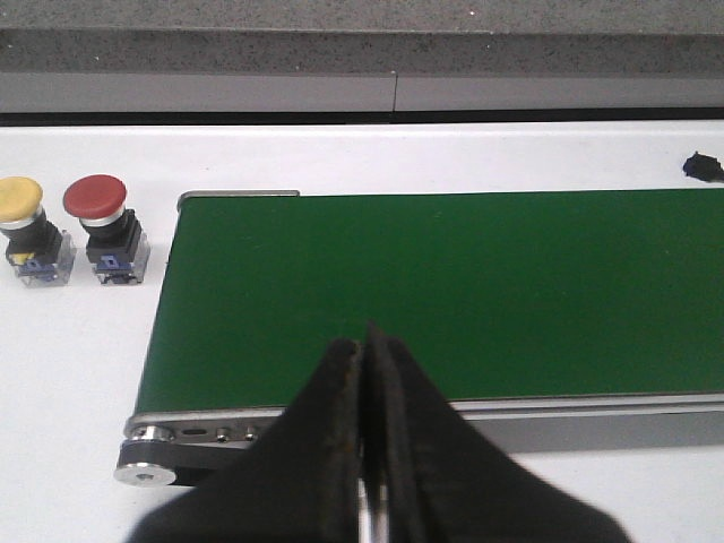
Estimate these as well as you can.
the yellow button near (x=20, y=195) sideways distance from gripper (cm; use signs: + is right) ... -21.1
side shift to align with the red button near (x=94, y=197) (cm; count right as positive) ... -16.5
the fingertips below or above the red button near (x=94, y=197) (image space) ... below
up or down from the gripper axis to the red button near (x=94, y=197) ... down
